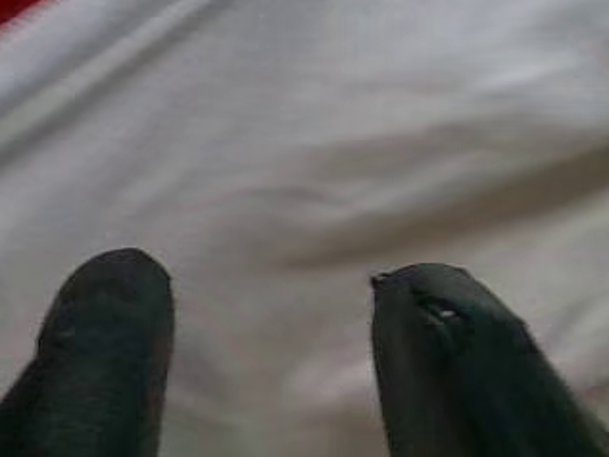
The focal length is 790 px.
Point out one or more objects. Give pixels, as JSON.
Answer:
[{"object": "white cloth", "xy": [352, 81]}]

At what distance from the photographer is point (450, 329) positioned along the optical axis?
7.8 centimetres

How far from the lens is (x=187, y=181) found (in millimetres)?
144

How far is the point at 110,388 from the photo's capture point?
0.066 metres

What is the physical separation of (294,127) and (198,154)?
21 millimetres

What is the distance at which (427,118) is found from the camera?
6.22 inches

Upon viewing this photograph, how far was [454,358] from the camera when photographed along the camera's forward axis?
75 mm

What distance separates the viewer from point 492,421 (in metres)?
0.068

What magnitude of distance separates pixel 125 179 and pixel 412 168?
61mm

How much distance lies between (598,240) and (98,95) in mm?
127

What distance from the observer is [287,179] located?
15.3cm

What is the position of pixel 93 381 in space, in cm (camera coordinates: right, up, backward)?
(-1.8, -1.3, -6.6)

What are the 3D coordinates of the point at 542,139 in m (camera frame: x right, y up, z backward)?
(0.053, 0.020, -0.183)

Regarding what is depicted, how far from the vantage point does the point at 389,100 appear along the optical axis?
0.152 metres
